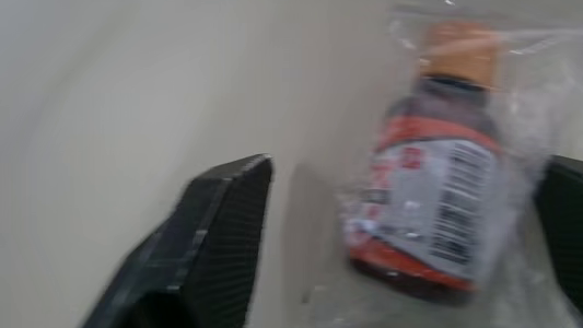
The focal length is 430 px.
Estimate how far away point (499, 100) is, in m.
0.099
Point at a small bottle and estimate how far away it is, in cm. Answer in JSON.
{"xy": [414, 233], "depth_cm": 8.0}
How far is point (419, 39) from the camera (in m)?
0.120
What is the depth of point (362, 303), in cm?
9.5
